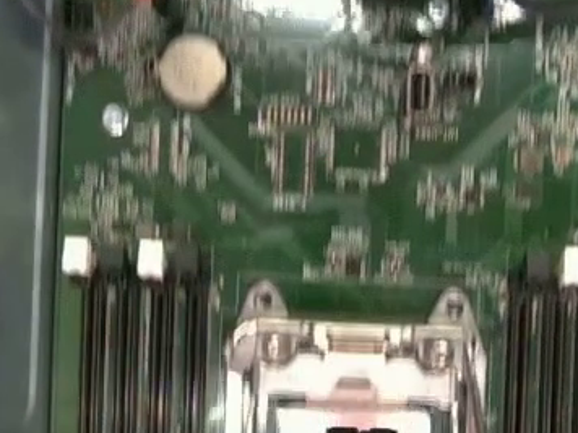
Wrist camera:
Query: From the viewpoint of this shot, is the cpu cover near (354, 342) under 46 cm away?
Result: Yes
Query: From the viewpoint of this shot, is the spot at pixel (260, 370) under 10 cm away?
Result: No
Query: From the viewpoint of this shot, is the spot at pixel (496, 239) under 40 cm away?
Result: Yes
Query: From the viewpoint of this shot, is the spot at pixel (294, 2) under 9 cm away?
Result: No
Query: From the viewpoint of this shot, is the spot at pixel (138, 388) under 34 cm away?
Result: Yes
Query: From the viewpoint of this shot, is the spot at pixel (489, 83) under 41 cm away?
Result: Yes
